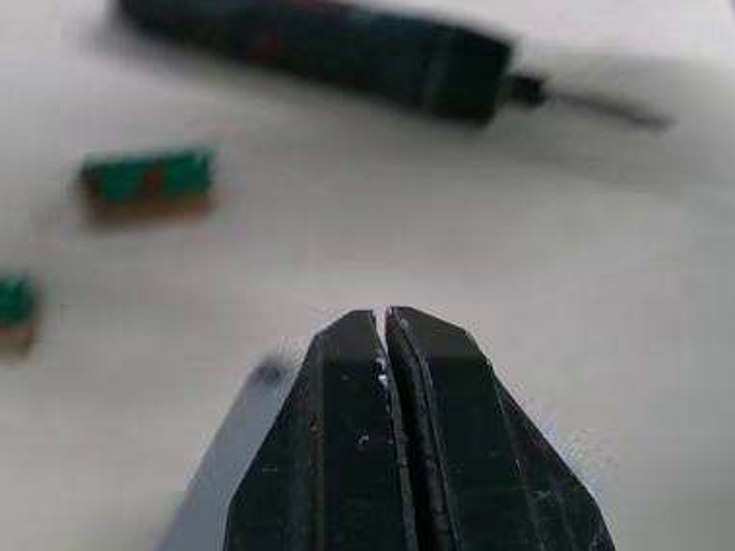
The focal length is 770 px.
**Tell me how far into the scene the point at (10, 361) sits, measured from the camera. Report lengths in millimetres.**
224

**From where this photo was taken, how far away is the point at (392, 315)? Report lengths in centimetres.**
9.0

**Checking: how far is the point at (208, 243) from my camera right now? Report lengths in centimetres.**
26.5

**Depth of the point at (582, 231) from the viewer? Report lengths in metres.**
0.296

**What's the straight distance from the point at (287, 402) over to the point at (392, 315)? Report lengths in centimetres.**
1.8

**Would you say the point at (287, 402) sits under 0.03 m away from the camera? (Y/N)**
N.

